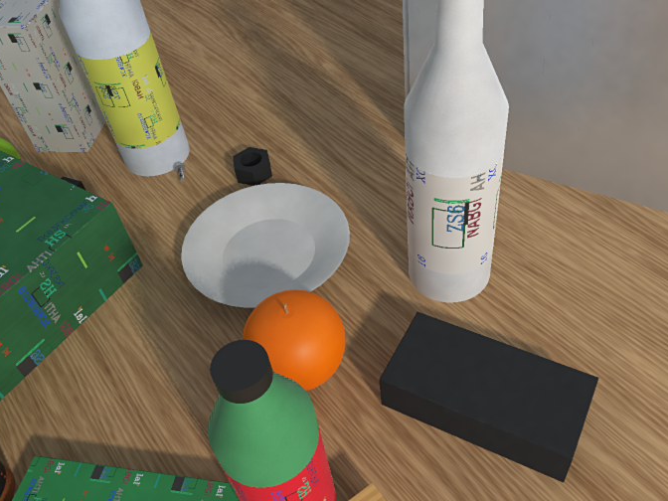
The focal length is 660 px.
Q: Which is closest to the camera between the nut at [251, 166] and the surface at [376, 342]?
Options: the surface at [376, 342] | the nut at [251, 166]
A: the surface at [376, 342]
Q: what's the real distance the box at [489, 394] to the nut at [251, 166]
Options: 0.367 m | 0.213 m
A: 0.367 m
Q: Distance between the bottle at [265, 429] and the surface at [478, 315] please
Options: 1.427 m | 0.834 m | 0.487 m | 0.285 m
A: 0.285 m
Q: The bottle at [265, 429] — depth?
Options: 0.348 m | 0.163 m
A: 0.348 m
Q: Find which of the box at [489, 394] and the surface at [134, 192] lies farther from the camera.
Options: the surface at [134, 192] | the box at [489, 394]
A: the surface at [134, 192]
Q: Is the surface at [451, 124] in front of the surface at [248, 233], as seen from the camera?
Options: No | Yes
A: Yes
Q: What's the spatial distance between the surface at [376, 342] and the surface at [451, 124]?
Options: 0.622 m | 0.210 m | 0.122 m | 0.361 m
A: 0.210 m
